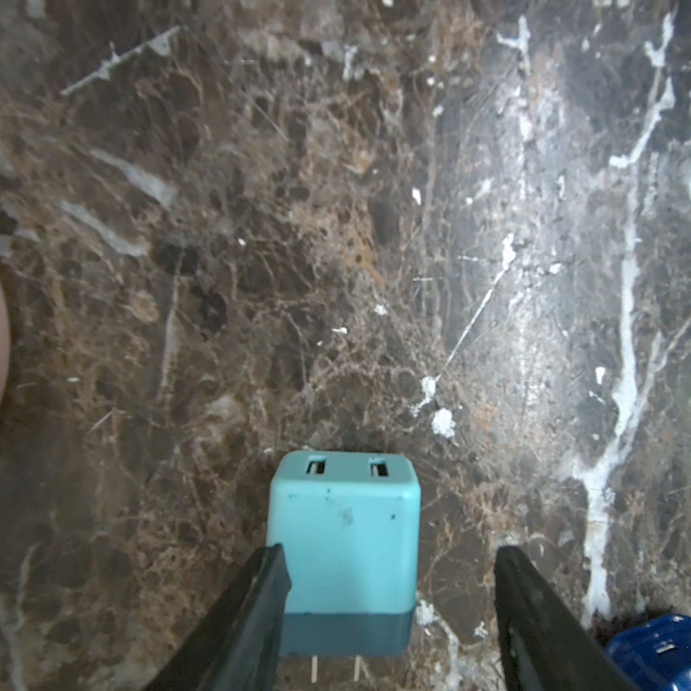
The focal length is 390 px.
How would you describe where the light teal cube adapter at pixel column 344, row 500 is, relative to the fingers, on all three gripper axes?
0.4 inches left, 0.4 inches up and 0.4 inches forward to get there.
